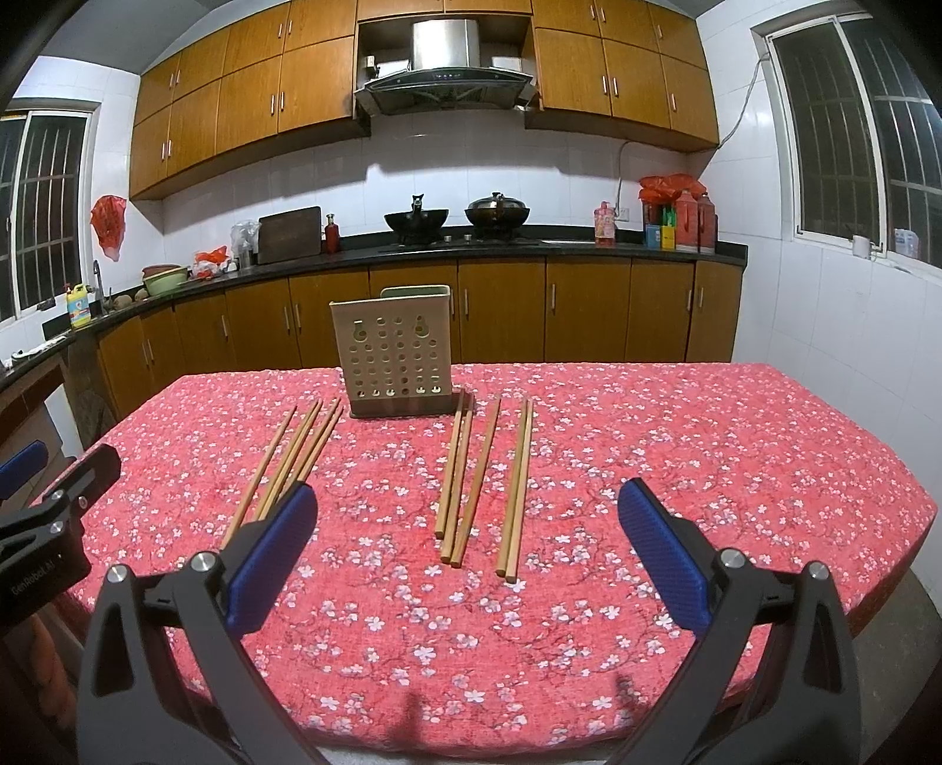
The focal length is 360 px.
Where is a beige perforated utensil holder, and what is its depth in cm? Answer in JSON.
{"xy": [392, 359], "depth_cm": 39.9}
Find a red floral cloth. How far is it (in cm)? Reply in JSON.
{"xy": [706, 459], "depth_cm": 31.1}
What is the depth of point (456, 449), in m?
0.356
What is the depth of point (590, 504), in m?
0.277
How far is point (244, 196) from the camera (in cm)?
171.5
